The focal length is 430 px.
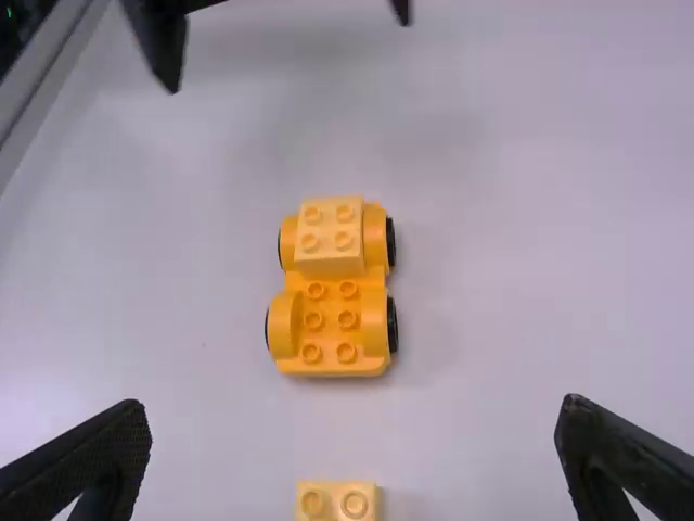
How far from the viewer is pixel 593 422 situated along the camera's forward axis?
80mm

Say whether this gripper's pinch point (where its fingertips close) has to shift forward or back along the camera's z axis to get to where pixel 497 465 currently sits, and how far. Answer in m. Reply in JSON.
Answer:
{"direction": "forward", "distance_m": 0.082}

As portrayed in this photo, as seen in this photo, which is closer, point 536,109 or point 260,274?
point 260,274

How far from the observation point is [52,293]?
0.265 m

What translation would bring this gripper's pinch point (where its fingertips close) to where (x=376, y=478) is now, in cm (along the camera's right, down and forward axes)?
(1.2, 5.6, 8.7)

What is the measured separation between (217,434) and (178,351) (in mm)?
53

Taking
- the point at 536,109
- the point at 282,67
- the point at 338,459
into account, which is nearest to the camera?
the point at 338,459

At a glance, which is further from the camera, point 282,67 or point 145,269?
point 282,67

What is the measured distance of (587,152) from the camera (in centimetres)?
25.3

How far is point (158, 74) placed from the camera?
16.4cm

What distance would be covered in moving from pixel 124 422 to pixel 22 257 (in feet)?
0.886

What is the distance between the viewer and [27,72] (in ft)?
1.198

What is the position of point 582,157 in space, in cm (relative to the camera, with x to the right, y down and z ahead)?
(14.0, -6.4, 25.2)

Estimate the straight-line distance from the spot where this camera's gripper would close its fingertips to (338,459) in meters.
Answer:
0.107

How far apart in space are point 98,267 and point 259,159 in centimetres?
12.7

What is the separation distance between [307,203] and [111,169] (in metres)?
0.191

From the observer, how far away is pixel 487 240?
23.4cm

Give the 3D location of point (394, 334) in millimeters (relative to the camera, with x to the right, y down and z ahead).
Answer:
(21, 32, 195)

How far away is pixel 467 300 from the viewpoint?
21.7 cm

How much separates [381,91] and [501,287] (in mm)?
177

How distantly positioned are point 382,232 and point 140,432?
14.4cm

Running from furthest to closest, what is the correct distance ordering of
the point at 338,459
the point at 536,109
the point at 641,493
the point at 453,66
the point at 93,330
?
the point at 453,66
the point at 536,109
the point at 93,330
the point at 338,459
the point at 641,493

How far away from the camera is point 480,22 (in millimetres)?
338

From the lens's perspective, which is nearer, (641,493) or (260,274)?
(641,493)

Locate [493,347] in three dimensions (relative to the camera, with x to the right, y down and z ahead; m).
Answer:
(0.069, 0.039, 0.202)

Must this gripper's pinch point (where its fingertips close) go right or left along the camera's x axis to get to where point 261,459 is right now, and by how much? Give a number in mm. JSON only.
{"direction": "left", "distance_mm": 40}

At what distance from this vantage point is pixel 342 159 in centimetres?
28.4
